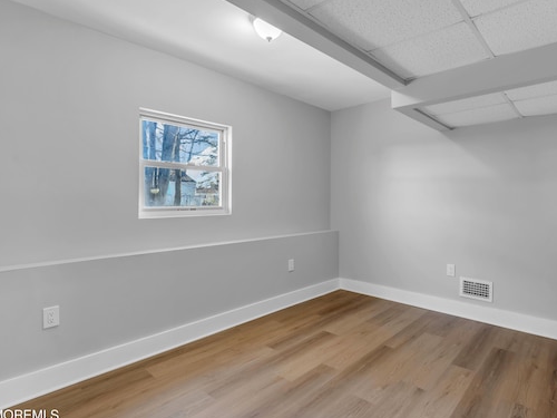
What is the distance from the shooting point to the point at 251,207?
3582 millimetres

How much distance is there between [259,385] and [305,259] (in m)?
1.94

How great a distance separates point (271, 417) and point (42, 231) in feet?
6.21

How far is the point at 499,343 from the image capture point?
2.66m

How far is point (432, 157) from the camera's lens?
11.4 feet

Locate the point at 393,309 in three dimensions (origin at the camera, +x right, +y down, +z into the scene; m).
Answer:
(1.28, 1.11, 3.54)

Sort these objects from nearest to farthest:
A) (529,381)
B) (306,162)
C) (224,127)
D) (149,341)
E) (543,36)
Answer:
(543,36) → (529,381) → (149,341) → (224,127) → (306,162)

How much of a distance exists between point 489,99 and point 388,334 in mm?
2130

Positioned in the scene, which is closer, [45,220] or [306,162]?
[45,220]

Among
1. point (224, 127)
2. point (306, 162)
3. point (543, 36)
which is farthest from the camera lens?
point (306, 162)

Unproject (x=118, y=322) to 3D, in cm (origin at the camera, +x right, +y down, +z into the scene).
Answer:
(-117, 83, 253)

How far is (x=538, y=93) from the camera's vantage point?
212 cm

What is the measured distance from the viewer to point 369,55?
6.30 feet

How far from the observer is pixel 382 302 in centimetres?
378

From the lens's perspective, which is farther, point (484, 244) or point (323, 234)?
point (323, 234)

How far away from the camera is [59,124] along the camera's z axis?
2.36 meters

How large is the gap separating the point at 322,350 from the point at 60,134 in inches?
99.1

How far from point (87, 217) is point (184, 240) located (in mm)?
790

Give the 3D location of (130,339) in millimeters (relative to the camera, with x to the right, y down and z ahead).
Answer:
(-1106, 985, 2601)

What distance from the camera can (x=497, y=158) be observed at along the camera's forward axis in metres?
3.01

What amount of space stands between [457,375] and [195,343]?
2061 millimetres

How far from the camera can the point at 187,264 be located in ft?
9.57

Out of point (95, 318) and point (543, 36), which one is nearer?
point (543, 36)
